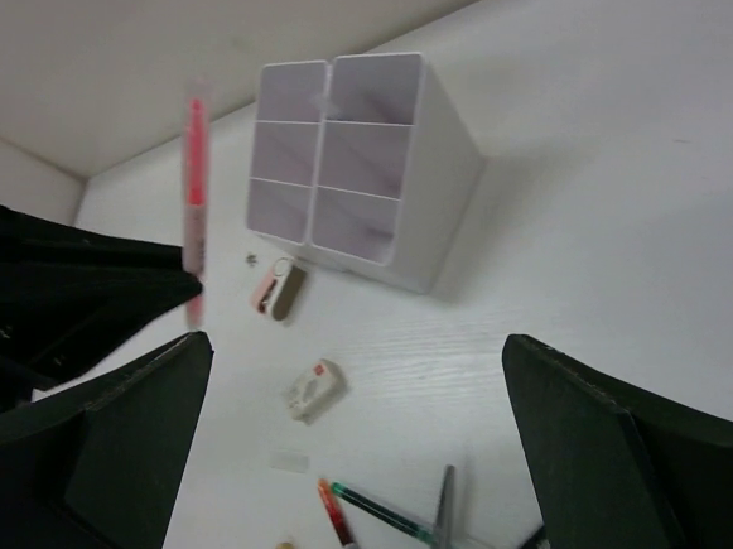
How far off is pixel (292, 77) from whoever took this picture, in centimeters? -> about 45.9 cm
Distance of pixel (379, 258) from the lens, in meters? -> about 0.478 m
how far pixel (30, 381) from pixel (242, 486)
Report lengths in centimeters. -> about 29.7 cm
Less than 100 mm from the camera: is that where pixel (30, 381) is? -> no
